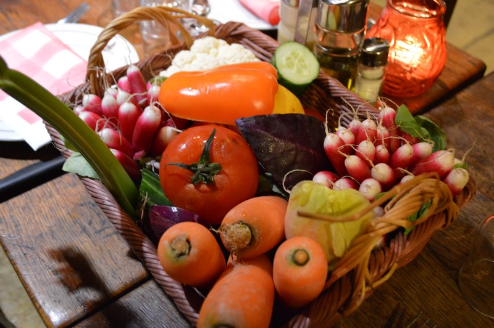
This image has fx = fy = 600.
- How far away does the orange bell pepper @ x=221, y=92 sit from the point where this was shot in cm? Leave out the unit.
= 61.4
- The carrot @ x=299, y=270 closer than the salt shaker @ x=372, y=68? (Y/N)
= Y.
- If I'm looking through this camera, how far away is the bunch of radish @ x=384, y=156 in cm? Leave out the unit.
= 56.6
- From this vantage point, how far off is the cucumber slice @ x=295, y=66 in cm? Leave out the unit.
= 67.9
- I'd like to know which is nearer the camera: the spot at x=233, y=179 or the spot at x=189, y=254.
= spot at x=189, y=254
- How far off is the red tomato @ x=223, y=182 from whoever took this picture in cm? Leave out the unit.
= 55.1
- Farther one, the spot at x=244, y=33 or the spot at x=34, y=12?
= spot at x=34, y=12
